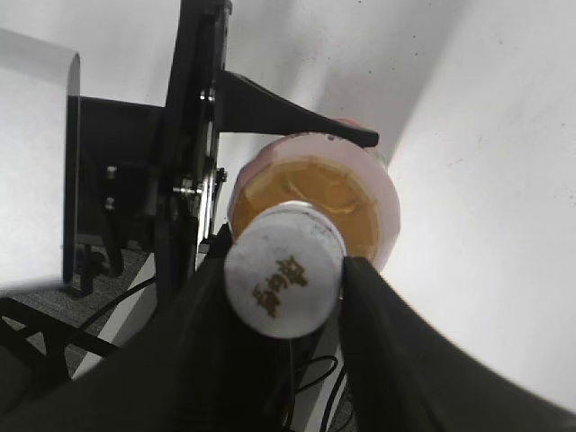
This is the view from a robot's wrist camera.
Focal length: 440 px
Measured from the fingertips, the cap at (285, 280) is 1.9 centimetres away.
